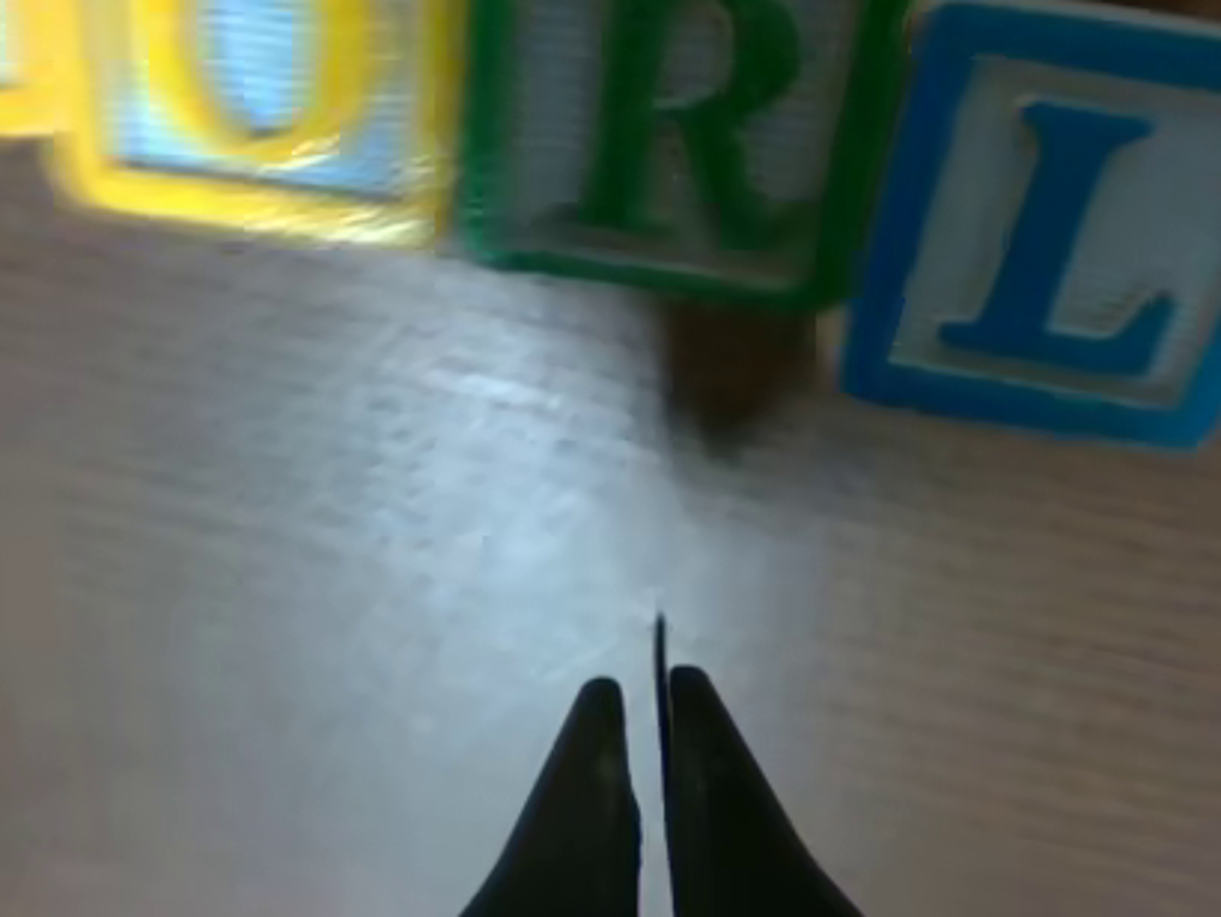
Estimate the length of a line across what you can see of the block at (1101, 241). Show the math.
Actual size ≈ 3.1 cm
Opposite edges: (1066, 431), (1145, 13)
Apparent size = √((1145 − 1066)² + (431 − 13)²) = 425 px
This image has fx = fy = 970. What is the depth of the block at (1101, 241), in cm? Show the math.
Depth = focal length × actual size / apparent size = 970 × 3.1 / 425 = 7.1 cm
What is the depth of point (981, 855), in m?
0.138
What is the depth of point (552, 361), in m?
0.111
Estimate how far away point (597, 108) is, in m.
0.069
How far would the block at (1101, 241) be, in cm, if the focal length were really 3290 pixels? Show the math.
Depth = focal length × actual size / apparent size = 3290 × 3.1 / 425 = 24.0 cm
